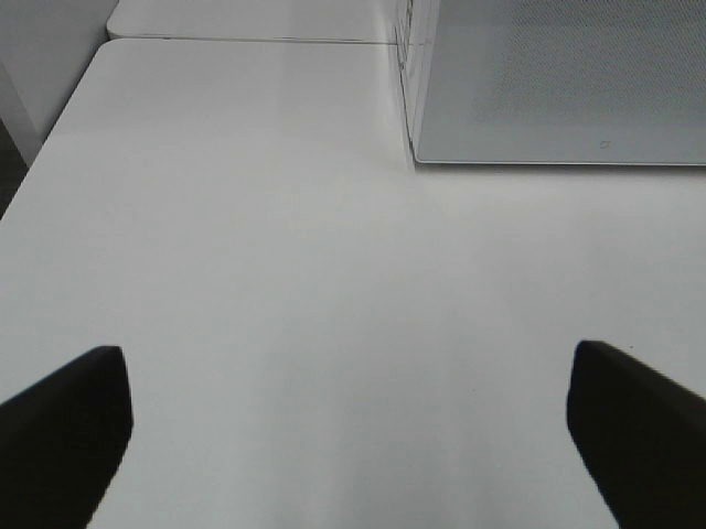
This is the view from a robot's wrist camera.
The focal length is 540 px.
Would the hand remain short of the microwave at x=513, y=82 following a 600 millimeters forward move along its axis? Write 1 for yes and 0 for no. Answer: 0
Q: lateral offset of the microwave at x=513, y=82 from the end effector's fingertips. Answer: right 5.6 inches
